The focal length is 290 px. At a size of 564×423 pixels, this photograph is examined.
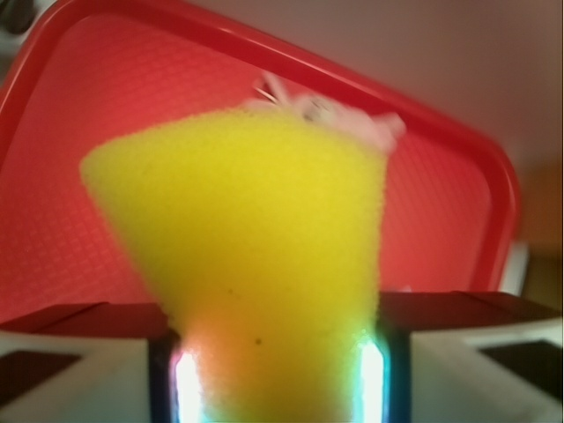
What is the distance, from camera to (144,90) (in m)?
0.202

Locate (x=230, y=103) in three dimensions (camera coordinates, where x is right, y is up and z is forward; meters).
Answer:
(-0.027, 0.081, 0.209)

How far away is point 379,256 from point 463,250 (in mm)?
78

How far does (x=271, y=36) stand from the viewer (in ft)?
0.668

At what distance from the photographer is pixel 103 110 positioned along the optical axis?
0.199m

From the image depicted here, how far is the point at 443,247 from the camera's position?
231 millimetres

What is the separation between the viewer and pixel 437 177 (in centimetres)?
23.1

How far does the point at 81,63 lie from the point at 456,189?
1.002ft

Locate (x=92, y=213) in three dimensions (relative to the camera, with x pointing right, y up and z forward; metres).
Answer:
(-0.122, 0.002, 0.196)

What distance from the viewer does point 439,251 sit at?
230 millimetres

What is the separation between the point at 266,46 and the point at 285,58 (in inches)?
0.61

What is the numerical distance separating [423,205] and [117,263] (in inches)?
9.21

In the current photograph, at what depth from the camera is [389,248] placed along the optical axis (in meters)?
0.224

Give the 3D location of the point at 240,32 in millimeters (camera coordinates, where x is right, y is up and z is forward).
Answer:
(-20, 129, 199)

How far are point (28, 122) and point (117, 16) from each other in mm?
100

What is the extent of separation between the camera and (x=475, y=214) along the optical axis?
0.776 feet

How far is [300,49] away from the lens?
20.7 cm

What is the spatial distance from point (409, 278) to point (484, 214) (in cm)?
9.0
